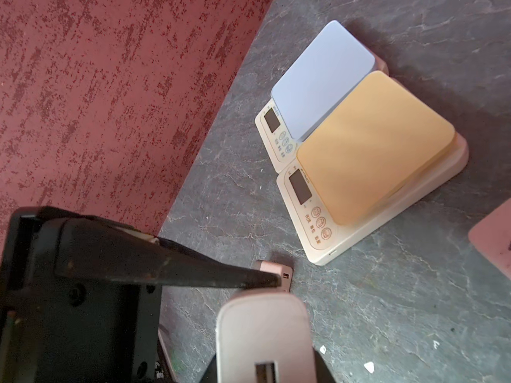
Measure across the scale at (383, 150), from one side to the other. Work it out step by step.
Physical size ~ 13.4 cm
Opposite edges: (328, 115), (397, 214)
Size in the image = sqrt((397 - 328)**2 + (214 - 115)**2) = 121 px
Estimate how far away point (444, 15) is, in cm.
28.5
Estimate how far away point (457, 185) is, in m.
0.23
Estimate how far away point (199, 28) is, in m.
0.55
